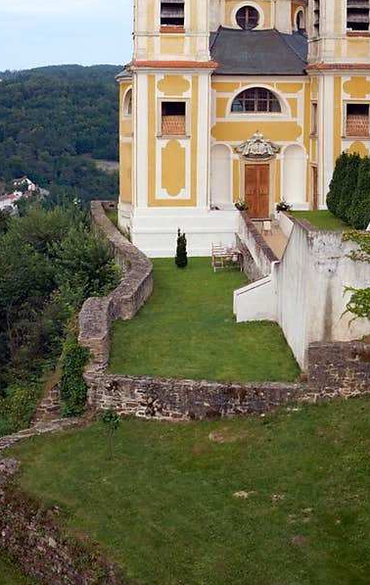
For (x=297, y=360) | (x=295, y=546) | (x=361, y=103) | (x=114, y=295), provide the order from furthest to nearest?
(x=361, y=103)
(x=114, y=295)
(x=297, y=360)
(x=295, y=546)

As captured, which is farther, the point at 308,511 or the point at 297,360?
the point at 297,360

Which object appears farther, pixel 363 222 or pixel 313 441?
pixel 363 222

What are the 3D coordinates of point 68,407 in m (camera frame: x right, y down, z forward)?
(-2.48, 2.42, 22.00)

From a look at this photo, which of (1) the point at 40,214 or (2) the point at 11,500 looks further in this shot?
(1) the point at 40,214

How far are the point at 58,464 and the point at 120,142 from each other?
981 inches

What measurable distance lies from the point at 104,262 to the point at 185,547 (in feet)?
57.6

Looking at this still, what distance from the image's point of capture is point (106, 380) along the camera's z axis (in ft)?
71.1

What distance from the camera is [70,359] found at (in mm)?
22200

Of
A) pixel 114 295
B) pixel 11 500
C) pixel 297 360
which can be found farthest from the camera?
pixel 114 295

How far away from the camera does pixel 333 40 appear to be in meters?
39.3

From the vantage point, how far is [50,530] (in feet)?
56.6

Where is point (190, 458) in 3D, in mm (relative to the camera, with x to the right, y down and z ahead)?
(122, 3082, 19202)

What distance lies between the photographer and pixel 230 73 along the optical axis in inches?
1602

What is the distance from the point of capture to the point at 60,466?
1944 centimetres

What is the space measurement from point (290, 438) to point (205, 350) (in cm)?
555

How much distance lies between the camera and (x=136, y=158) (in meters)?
38.1

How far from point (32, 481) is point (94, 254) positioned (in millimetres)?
14326

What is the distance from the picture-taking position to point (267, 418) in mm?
20203

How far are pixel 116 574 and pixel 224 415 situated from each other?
19.1 feet

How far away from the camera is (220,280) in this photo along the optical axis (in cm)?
3367

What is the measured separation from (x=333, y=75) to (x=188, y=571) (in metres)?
28.1

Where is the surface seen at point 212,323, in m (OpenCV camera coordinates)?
(0.76, 0.82, 26.99)
